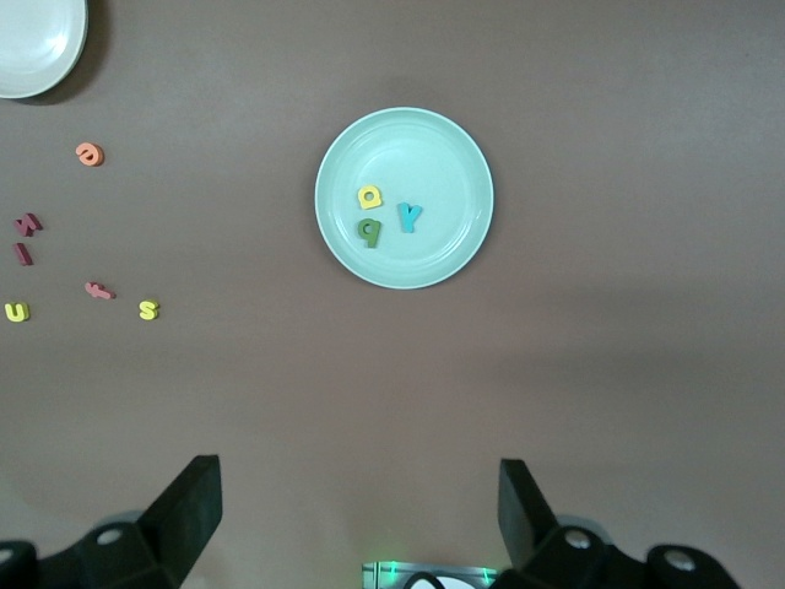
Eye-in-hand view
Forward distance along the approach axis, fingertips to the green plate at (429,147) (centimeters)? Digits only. 38.9
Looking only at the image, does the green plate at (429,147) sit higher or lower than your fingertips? higher
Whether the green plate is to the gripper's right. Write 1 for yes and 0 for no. 1
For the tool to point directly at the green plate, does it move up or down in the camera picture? up
